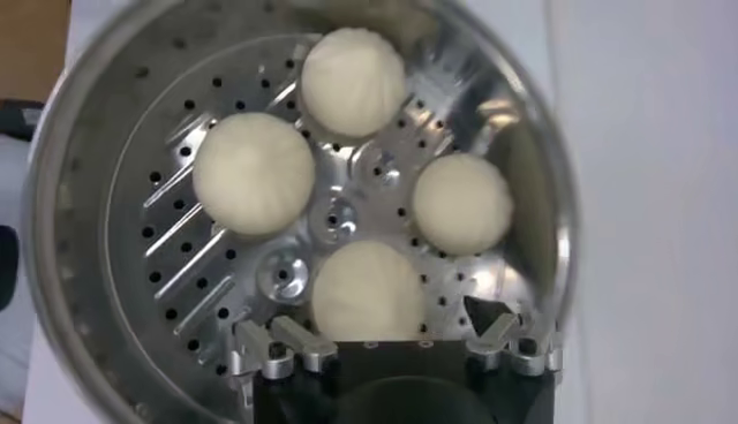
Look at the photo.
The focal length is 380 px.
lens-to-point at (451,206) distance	10.4in.
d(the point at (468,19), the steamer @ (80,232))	10.5in.
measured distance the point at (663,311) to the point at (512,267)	11.8in.
